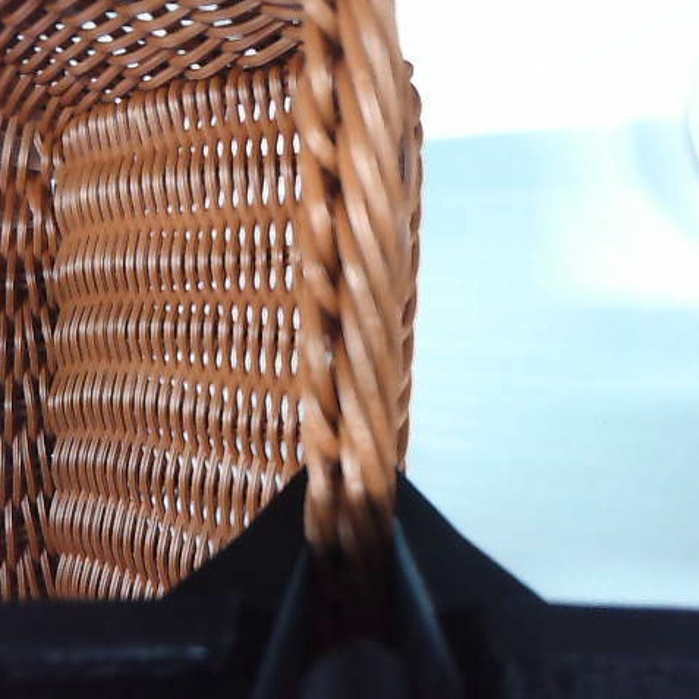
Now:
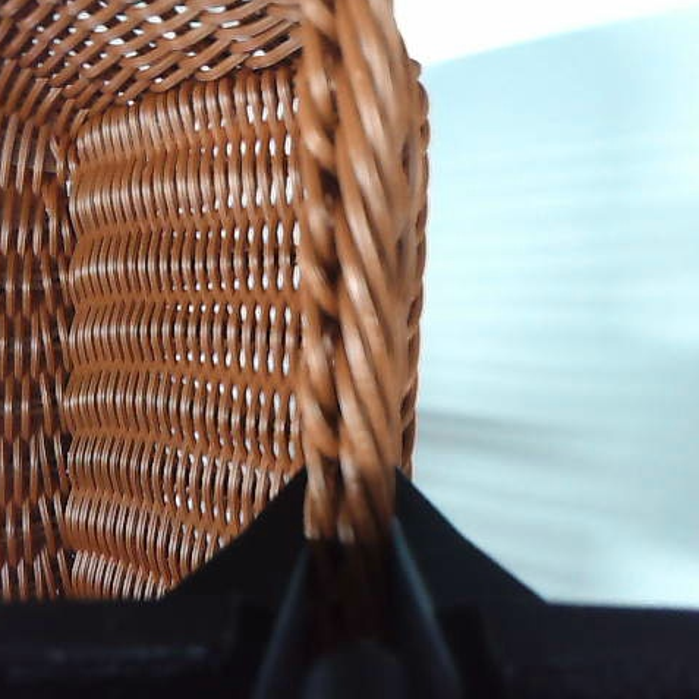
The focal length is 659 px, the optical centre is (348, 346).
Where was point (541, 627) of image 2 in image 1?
on the gripper
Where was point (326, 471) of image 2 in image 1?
moved
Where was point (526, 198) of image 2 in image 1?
hidden
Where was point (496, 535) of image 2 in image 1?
hidden
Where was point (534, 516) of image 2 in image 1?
hidden
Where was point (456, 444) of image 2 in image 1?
hidden
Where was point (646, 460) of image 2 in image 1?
[439, 397]
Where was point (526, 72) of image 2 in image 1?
hidden
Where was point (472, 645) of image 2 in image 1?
on the gripper
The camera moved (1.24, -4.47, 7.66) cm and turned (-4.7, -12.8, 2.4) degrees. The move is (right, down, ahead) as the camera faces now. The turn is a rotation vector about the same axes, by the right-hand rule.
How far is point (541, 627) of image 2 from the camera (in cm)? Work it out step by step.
In image 1: it moves with the camera, so can't triangulate
Depth ≈ 5.7 cm
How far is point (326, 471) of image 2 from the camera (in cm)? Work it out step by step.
In image 1: it moved, so can't triangulate
Depth ≈ 10.0 cm
